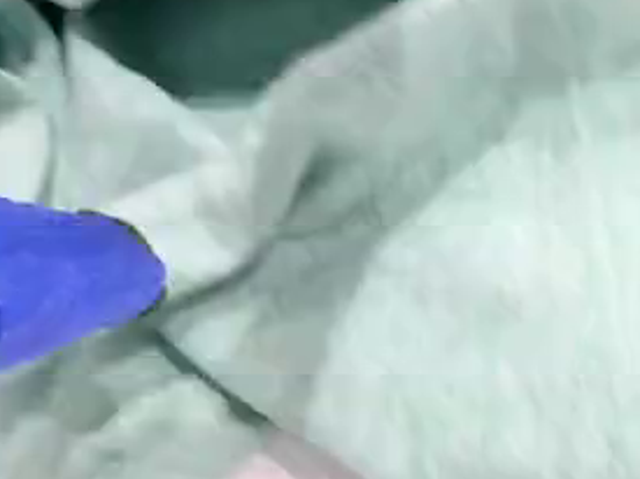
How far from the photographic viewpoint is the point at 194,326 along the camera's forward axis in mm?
160

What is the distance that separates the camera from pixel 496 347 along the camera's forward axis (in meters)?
0.143

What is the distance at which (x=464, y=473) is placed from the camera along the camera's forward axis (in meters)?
0.140

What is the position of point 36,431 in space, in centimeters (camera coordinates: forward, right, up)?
(16.4, -4.8, -3.6)

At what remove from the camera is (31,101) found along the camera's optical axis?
0.191 m

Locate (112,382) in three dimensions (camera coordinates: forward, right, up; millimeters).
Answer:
(165, -35, -27)

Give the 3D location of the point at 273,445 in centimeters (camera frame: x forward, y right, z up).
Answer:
(16.8, -0.8, -3.9)

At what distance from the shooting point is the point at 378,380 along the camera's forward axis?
0.489 feet

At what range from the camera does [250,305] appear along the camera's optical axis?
15.9 centimetres

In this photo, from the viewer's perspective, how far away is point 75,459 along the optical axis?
164mm

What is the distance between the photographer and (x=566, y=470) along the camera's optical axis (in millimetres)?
135

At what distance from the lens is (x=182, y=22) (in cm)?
19.1
